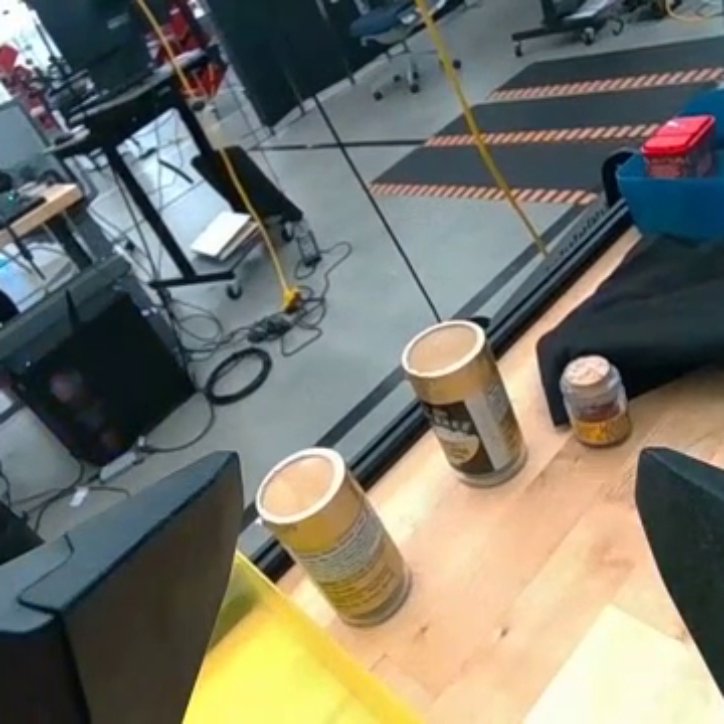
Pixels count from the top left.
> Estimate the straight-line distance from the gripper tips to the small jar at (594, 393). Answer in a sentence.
Measured at the fingertips, my distance to the small jar at (594, 393) is 14.1 inches.
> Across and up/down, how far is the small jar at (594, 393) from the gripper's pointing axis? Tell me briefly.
Shift 5.5 inches right and 4.3 inches down.
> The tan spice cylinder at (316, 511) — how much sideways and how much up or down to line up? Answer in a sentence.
To aim the arm at the tan spice cylinder at (316, 511), jog it 1.6 inches left and 5.7 inches down.
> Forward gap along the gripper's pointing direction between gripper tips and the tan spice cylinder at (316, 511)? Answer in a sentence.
Along the tool axis, the tan spice cylinder at (316, 511) sits beyond the tool tip by 8.7 inches.
